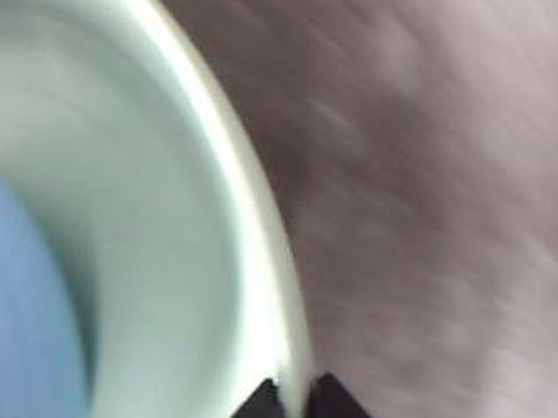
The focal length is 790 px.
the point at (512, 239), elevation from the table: 0 cm
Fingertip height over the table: 5 cm
